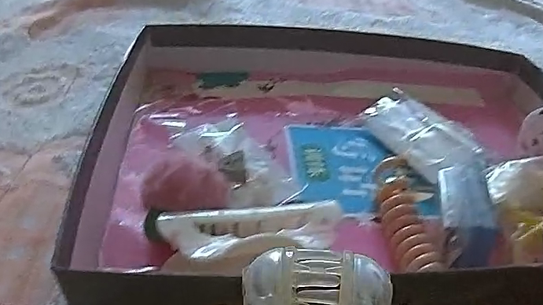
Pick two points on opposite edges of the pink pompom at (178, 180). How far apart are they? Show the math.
Actual size ≈ 3.6 cm
Opposite edges: (142, 180), (227, 180)
Size in pixels = 227 - 142 = 85 px
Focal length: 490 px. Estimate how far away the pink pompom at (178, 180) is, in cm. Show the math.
Distance from the camera = focal length × actual size / size in pixels = 490 × 3.6 / 85 = 20.8 cm
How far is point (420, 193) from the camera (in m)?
0.227
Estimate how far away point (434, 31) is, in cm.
47.3
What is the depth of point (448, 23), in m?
0.507
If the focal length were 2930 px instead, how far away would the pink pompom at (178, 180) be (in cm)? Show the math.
Distance from the camera = focal length × actual size / size in pixels = 2930 × 3.6 / 85 = 124.1 cm
